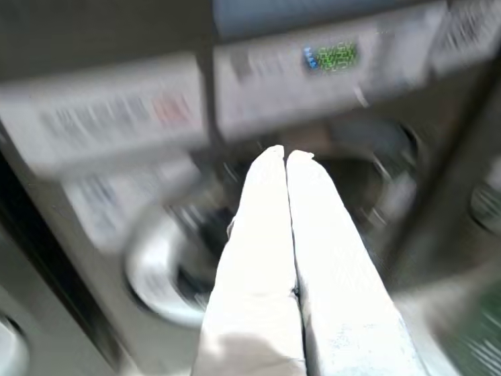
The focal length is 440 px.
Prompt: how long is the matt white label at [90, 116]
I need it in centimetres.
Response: About 19.1 cm, I think.

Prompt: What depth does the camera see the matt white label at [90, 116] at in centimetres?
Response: Its depth is about 42.7 cm.

